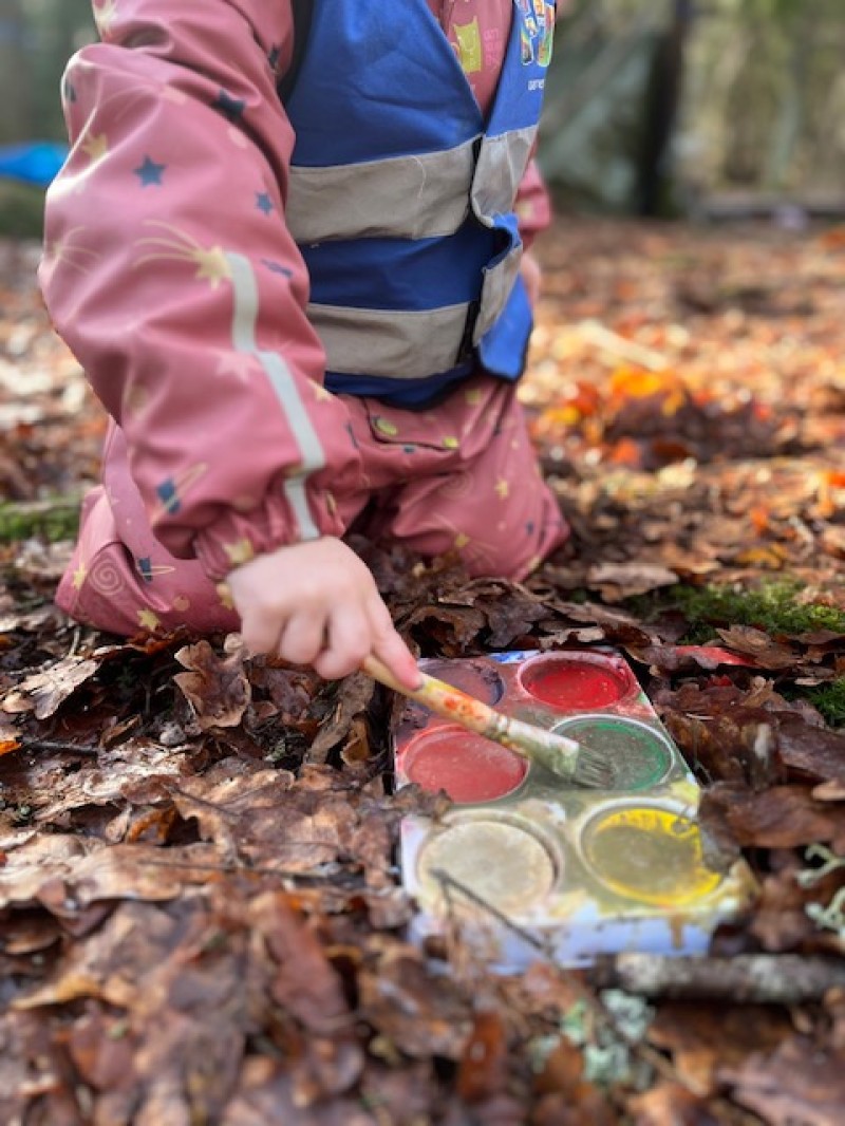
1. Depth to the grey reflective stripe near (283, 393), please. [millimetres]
684 millimetres
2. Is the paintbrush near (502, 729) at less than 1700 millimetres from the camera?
yes
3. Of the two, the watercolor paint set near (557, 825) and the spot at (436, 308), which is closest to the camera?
the watercolor paint set near (557, 825)
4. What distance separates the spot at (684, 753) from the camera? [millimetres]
764 millimetres
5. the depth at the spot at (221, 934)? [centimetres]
63.7 centimetres
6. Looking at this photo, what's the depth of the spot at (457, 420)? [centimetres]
98.9 centimetres
